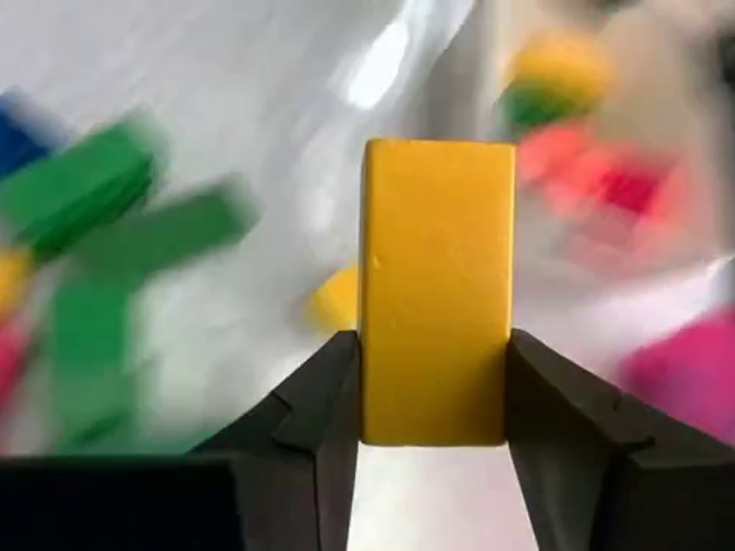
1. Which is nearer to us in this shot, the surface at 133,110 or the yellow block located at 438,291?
In this photo, of the surface at 133,110 and the yellow block located at 438,291, the one closer to the camera is the yellow block located at 438,291.
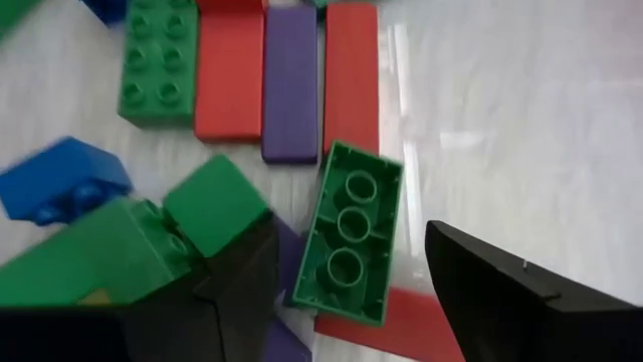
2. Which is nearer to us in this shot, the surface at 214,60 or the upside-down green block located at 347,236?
In this photo, of the surface at 214,60 and the upside-down green block located at 347,236, the one closer to the camera is the upside-down green block located at 347,236.
